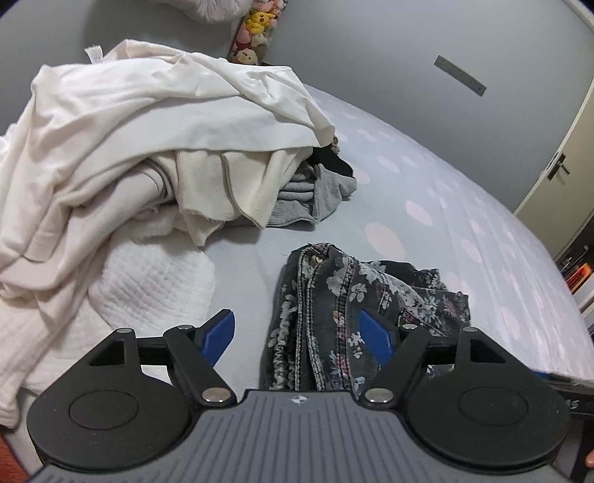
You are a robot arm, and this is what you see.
- Using depth, how far is the spot at column 255, row 180 from the spot at column 494, row 351? Tell me briefly.
- Close to 0.245 m.
- Need depth of the spot at column 494, row 351 from the camera. Tell me briefly.
- About 0.071 m from the camera.
- With the spot at column 158, row 313 as zero, what's the depth of the spot at column 258, row 275? Tell me briefly.
- 0.071 m more distance.
- Give me the range from the camera to the spot at column 356, row 192. Answer in a sentence.
- The camera is 0.445 m from the spot at column 356, row 192.
